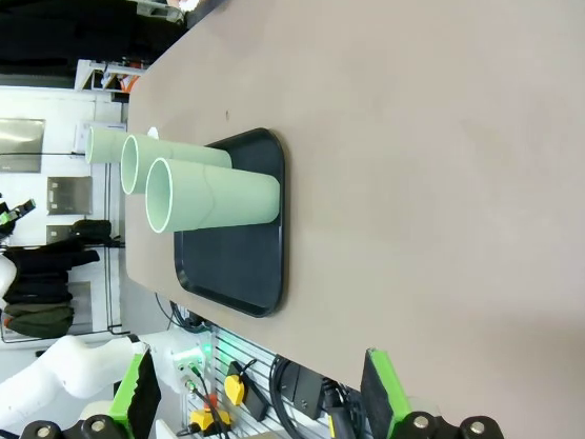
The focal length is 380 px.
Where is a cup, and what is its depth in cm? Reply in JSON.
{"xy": [190, 196], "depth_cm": 40.8}
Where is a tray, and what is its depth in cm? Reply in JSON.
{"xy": [230, 266], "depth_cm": 61.1}
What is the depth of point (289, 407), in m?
0.731
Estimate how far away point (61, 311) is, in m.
3.727
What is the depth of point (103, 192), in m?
4.081
